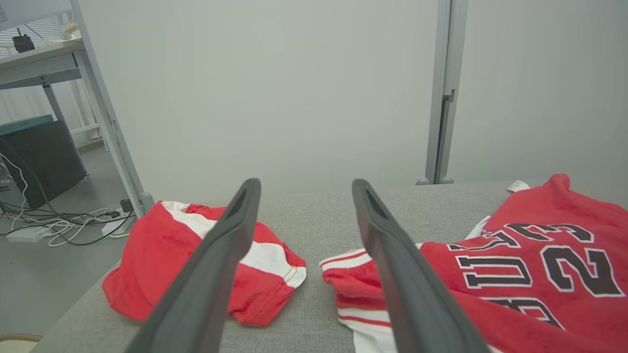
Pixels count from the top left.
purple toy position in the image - Not found.
